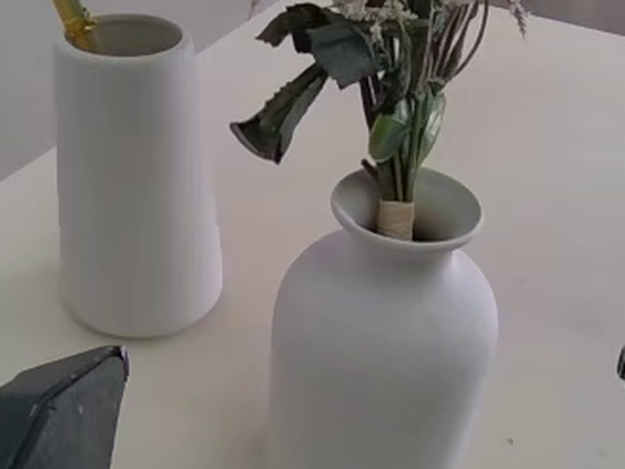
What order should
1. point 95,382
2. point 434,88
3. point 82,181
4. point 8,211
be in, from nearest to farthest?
point 95,382 → point 434,88 → point 82,181 → point 8,211

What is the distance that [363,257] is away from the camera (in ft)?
0.75

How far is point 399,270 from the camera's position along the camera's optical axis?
225 millimetres

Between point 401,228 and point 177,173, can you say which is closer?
point 401,228

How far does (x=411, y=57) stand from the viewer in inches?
8.19

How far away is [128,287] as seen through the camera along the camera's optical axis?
0.34 m

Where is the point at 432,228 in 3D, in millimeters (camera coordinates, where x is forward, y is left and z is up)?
(245, -39, 1)

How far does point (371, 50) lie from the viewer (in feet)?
0.68

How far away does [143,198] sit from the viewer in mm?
328

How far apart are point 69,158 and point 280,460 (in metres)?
0.15

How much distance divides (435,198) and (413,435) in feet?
0.25

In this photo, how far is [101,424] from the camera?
0.304ft

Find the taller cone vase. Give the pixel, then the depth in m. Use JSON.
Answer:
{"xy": [139, 175], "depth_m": 0.322}

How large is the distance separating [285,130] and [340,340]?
0.238 ft

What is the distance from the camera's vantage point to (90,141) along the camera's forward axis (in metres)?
0.31

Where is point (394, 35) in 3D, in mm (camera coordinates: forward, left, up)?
(208, -22, 53)

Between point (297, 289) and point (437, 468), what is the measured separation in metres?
0.08

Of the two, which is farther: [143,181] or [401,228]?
[143,181]
